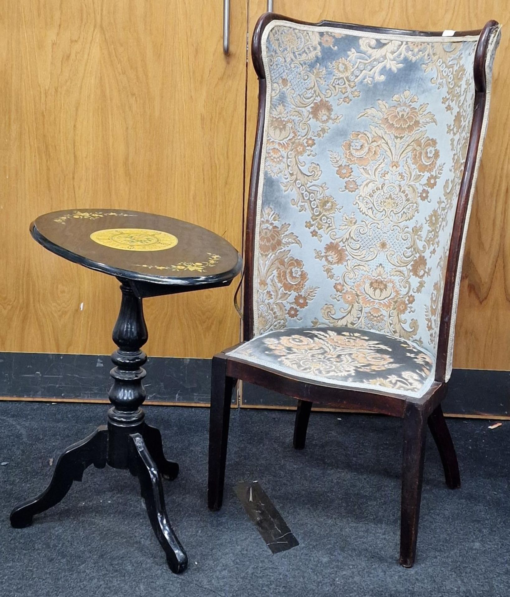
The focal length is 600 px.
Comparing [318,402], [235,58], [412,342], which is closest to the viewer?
[318,402]

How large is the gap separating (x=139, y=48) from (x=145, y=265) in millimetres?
910

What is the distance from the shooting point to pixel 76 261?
1.00 metres

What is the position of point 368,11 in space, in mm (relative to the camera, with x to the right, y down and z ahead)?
(311, -787, 1632)

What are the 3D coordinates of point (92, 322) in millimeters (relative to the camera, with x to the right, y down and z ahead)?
(-498, 74, 1836)

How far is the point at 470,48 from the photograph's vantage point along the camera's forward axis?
1.24 meters

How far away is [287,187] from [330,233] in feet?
0.51

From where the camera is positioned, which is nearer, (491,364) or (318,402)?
(318,402)

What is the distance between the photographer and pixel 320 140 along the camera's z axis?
1.43 m

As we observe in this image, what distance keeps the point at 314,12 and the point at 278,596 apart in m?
1.44

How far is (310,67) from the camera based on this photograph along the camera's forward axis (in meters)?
1.40

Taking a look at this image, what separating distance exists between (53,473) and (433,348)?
0.86 metres

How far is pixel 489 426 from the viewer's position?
6.00 feet

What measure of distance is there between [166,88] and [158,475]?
1.06 meters

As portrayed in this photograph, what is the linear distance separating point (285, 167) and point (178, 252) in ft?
1.33

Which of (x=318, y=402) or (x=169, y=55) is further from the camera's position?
(x=169, y=55)

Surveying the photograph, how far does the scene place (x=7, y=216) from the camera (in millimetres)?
1761

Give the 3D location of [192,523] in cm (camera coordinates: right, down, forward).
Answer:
(-14, 49, 131)

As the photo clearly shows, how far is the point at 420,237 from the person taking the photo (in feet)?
4.53

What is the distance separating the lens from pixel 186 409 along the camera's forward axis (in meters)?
1.87

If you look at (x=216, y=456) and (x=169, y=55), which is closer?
(x=216, y=456)

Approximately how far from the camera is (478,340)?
1820 mm

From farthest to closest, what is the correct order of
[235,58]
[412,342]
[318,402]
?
[235,58], [412,342], [318,402]
